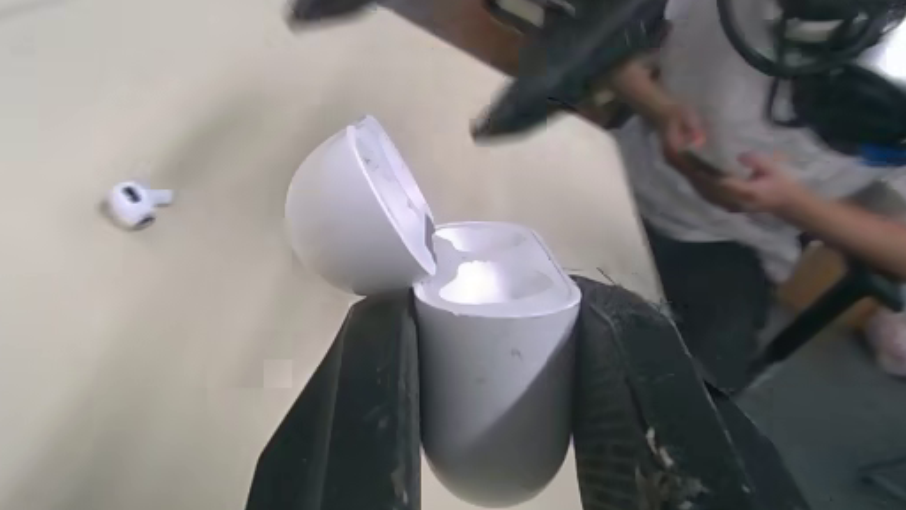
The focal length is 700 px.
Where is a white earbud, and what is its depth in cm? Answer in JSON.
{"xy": [133, 202], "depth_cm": 25.7}
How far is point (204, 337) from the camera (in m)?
0.23
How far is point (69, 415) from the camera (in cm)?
19.0
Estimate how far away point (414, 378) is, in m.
0.07
